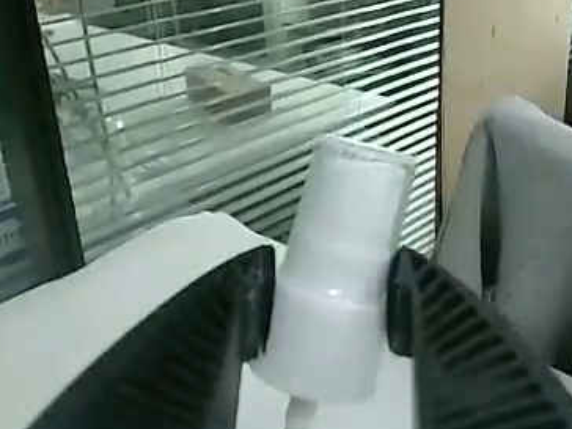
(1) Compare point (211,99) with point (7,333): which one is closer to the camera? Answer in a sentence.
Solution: Of point (211,99) and point (7,333), the shallower in depth is point (7,333).
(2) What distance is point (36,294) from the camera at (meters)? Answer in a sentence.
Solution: The photo places point (36,294) at a depth of 0.756 metres.
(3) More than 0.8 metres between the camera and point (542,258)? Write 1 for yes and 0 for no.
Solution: 0
